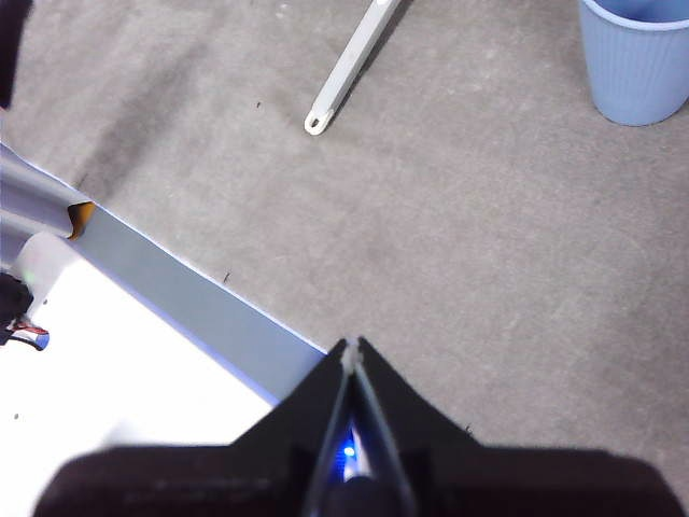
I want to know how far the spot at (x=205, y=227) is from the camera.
421 mm.

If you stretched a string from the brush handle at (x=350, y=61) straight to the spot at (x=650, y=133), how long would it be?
224 mm.

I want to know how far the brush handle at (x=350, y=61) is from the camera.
395 mm.

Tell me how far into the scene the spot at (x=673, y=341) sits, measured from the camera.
270 mm.

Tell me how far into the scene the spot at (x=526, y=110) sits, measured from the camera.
340 mm.

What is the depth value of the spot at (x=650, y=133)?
305 mm.

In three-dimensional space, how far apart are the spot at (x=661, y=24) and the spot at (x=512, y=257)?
149 mm.

